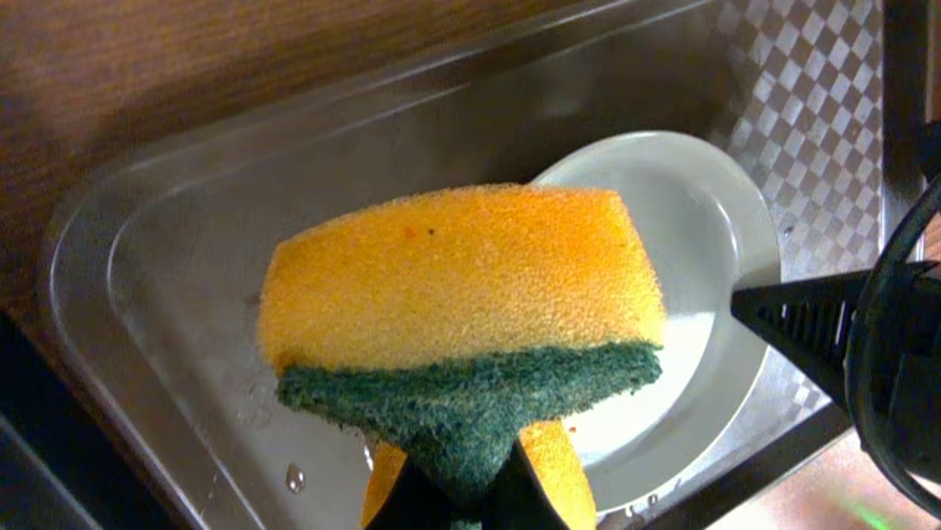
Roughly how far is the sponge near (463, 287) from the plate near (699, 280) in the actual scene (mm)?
216 mm
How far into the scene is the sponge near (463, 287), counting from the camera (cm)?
7.1 cm
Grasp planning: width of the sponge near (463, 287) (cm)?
4.3 cm
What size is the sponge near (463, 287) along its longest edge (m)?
0.064 m
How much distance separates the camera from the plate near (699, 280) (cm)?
25.0 cm
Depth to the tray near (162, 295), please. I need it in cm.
16.8 cm
